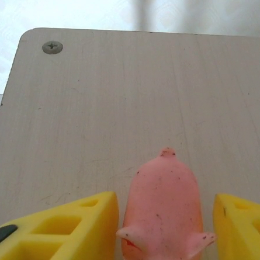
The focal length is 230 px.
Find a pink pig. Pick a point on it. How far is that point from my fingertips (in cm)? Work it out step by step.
Where the fingertips would meet: at (166, 205), depth ~ 9.5 cm
Pink pig: at (162, 211), depth ~ 7.6 cm
Forward = object depth - fingertip depth = 7.6 - 9.5 = -1.9 cm
Right of the fingertips ~ -0.2 cm
Down from the fingertips ~ -0.4 cm
Straight-line distance = sqrt(forward**2 + right**2 + down**2) = sqrt((-1.9)**2 + (-0.2)**2 + (-0.4)**2) = 2.0 cm
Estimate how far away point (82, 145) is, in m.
0.113
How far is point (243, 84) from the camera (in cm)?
14.8
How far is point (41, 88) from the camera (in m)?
0.126
